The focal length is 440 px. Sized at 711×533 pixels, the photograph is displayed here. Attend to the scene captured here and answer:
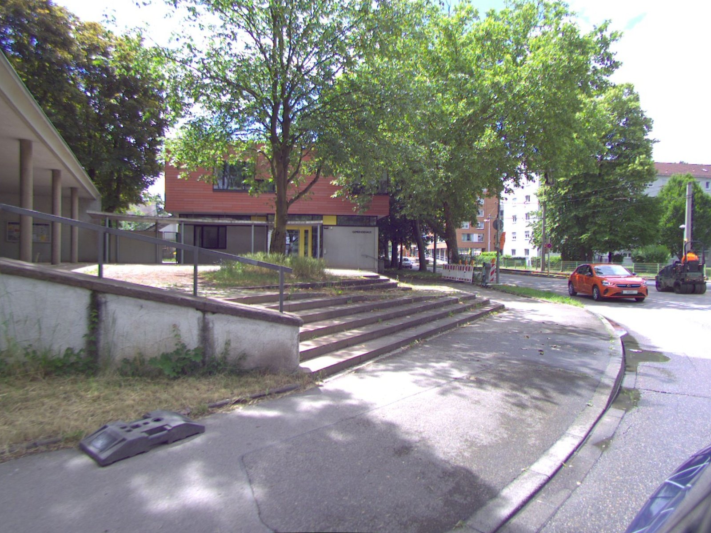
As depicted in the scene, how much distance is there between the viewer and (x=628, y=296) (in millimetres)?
18985

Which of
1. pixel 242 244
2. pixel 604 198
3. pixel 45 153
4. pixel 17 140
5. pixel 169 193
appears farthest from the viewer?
pixel 604 198

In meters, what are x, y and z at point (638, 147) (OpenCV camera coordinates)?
(26.90, -10.95, 43.97)

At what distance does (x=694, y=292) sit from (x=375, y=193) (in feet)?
54.7

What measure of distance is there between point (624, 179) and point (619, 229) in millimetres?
4816

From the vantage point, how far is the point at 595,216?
4672 centimetres

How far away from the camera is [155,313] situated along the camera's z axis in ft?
14.3

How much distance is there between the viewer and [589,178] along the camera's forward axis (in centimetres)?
4761

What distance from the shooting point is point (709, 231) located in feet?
208

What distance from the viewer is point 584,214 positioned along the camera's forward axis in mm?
48305

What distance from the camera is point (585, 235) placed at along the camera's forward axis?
49.0 m

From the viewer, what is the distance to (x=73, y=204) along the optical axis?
24065 millimetres

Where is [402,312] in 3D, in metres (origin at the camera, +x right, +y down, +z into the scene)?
(0.92, 0.87, 8.82)

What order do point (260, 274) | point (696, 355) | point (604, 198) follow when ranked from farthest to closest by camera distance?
1. point (604, 198)
2. point (260, 274)
3. point (696, 355)

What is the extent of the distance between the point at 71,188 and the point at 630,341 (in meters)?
22.5

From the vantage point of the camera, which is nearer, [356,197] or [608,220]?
[356,197]

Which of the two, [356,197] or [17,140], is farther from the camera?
[356,197]

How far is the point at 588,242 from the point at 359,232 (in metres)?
30.0

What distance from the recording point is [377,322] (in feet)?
25.2

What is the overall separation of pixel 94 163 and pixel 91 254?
17.7 ft

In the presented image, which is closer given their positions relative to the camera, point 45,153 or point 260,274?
point 260,274

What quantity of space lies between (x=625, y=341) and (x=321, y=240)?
21597mm

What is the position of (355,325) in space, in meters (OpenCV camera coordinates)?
(-0.01, 0.93, 7.25)
